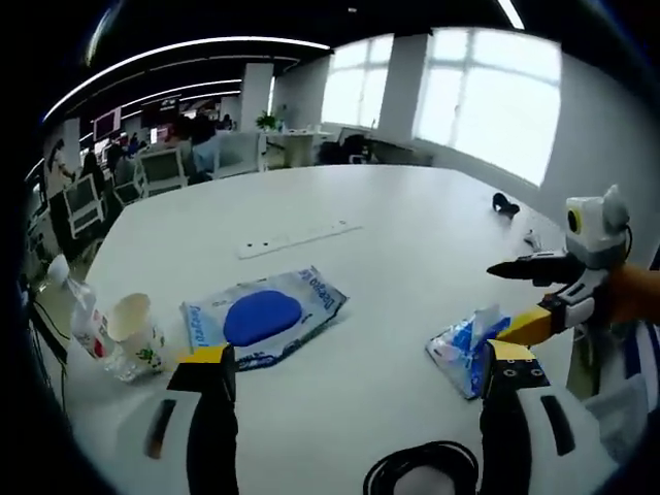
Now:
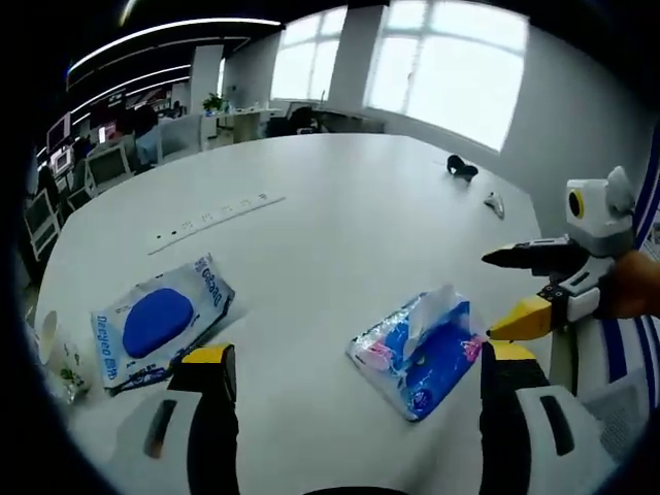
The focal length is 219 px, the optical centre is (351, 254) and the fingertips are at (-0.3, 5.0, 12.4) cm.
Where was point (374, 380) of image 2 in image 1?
[445, 369]
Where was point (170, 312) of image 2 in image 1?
[278, 310]
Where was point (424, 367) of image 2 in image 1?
[478, 361]
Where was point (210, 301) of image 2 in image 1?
[321, 305]
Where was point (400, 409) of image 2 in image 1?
[463, 390]
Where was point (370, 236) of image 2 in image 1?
[437, 265]
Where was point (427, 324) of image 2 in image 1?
[481, 332]
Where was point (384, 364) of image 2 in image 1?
[456, 356]
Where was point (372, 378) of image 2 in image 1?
[444, 367]
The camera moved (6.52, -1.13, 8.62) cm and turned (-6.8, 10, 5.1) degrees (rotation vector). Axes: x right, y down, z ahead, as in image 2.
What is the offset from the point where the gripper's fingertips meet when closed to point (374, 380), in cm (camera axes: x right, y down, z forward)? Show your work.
In image 1: (445, 369)
Lens distortion: too large to triangulate
Depth ≈ 18.0 cm
Right of the camera ≈ 2.1 cm
Down from the camera ≈ 11.8 cm
From the fingertips = (right, down, depth) - fingertips = (2.1, 11.8, 18.0) - (-0.3, 5.0, 12.4) = (2.4, 6.8, 5.6) cm
If I closed now, would that point be between the fingertips? no
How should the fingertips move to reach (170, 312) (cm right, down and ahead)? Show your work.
In image 1: (278, 310)
Lens distortion: too large to triangulate
Depth ≈ 17.4 cm
Right of the camera ≈ -20.0 cm
Down from the camera ≈ 6.5 cm
From the fingertips = (right, down, depth) - fingertips = (-20.0, 6.5, 17.4) - (-0.3, 5.0, 12.4) = (-19.7, 1.5, 5.0) cm
If I closed now, would that point be between the fingertips? no
